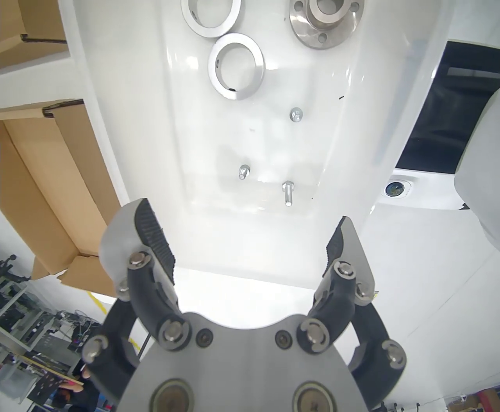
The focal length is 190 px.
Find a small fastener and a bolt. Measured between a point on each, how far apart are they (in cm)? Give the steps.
Small fastener: pixel (296, 114), depth ≈ 17.7 cm
Bolt: pixel (288, 192), depth ≈ 22.5 cm
Difference across the image ≈ 7.1 cm
Depth difference = 22.5 − 17.7 = 4.8 cm
Distance = √(difference across the image² + depth difference²) = √(7.1² + 4.8²) = 8.6 cm
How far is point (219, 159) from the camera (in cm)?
22.5
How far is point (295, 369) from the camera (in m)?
0.052
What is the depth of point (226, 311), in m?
0.435
